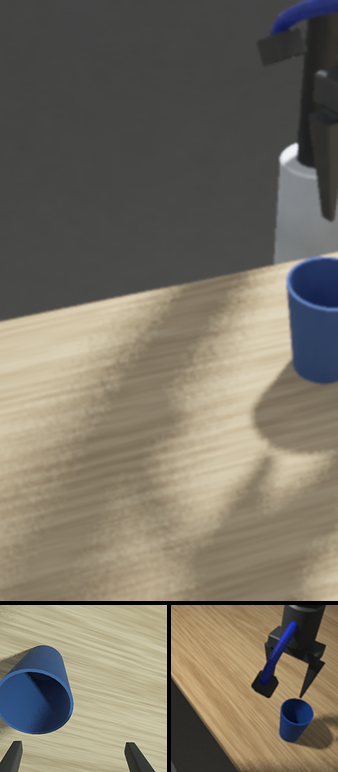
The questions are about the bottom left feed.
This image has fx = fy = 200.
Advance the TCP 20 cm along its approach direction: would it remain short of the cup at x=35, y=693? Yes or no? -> No.
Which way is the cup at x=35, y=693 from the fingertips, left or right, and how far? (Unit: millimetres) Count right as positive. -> -45
